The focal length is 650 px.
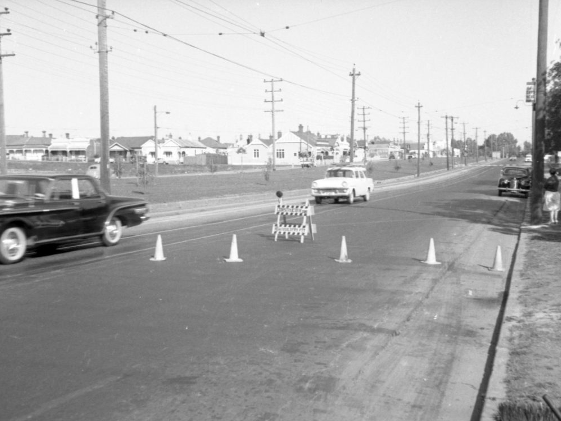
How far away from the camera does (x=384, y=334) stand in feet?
23.9

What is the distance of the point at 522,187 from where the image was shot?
37431mm

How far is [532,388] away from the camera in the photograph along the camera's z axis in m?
5.28

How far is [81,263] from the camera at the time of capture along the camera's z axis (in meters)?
12.4

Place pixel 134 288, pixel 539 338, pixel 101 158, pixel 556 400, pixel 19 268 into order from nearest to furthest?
pixel 556 400 → pixel 539 338 → pixel 134 288 → pixel 19 268 → pixel 101 158

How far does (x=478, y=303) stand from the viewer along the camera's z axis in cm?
915

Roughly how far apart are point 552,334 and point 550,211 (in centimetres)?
1462

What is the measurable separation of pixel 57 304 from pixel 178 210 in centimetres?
1807

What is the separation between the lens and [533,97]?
21.5 m

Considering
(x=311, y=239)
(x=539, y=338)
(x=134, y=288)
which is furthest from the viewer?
(x=311, y=239)

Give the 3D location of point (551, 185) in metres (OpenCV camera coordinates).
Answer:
(8.41, -0.78, 20.20)

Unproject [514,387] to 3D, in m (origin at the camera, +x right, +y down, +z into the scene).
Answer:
(1.92, 1.45, 5.34)

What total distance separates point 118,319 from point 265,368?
2603mm

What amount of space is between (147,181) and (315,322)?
35398 mm

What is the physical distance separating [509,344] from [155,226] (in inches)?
604

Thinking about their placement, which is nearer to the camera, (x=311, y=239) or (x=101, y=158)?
(x=311, y=239)

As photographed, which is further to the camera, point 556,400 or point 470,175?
point 470,175

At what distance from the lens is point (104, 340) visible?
684cm

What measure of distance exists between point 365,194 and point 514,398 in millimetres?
28336

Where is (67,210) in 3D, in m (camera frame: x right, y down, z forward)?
(-4.44, -0.01, 13.51)

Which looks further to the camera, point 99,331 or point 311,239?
point 311,239

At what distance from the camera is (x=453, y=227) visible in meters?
19.8

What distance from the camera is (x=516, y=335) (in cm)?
707
